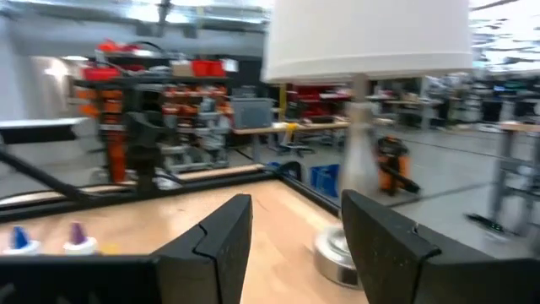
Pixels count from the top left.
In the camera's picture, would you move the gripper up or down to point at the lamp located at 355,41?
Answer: Head up to aim at the lamp located at 355,41.
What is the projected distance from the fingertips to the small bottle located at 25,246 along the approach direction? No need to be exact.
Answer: 15cm more.
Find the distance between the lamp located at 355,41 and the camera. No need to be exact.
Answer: Roughly 24cm from the viewpoint.
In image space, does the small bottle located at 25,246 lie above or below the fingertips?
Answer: In the image, the small bottle located at 25,246 is below the fingertips.
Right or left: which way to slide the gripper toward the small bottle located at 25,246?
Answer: I'd say left.
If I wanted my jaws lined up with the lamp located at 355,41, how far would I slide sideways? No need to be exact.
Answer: Estimate: 7cm to the right.
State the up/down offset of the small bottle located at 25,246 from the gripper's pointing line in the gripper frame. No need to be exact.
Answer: Target offset 15cm down.
